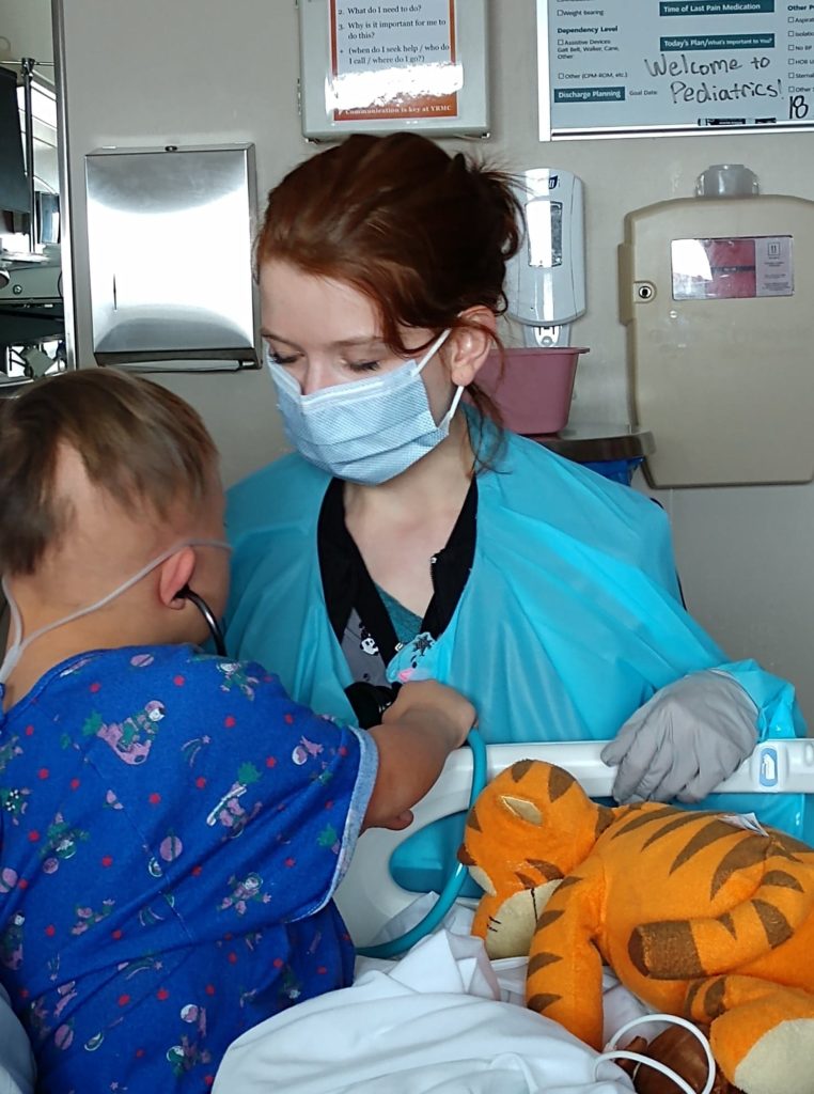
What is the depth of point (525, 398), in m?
2.395
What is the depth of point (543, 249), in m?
2.729
